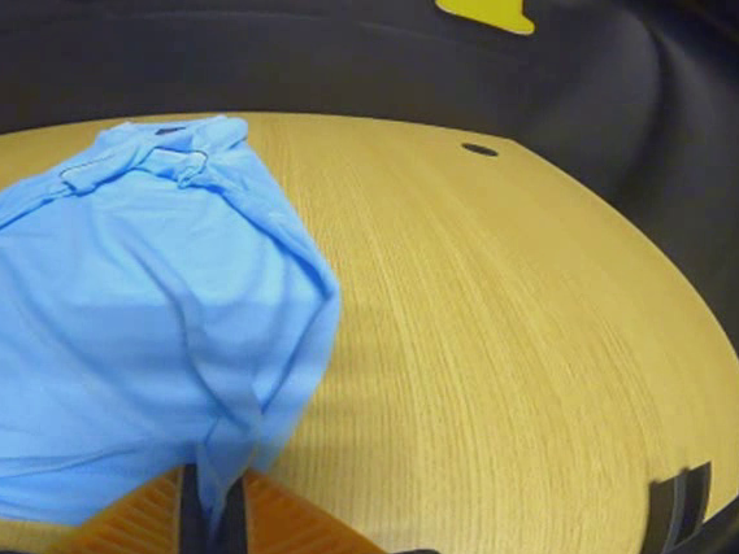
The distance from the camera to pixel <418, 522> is 14.6 centimeters.
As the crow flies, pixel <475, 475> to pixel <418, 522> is 3.9 centimeters.
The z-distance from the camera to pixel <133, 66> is 57.9 centimeters.
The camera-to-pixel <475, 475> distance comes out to 17.2 centimeters.
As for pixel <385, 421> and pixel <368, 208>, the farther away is pixel <368, 208>.
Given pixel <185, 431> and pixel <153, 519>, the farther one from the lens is pixel <185, 431>.
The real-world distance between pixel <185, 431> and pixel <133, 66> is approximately 74.6 centimeters.
